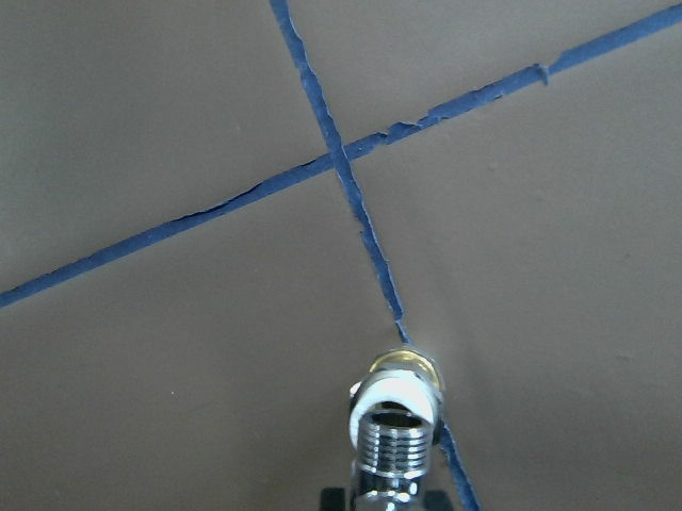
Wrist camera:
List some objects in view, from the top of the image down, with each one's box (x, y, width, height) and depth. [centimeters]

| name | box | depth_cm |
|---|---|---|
| blue tape | [271, 0, 132, 322] | 30.6 |
| blue tape | [549, 3, 133, 72] | 27.3 |
| blue tape | [346, 65, 199, 95] | 28.2 |
| blue tape | [0, 155, 331, 154] | 32.5 |
| blue tape | [440, 424, 41, 87] | 28.6 |

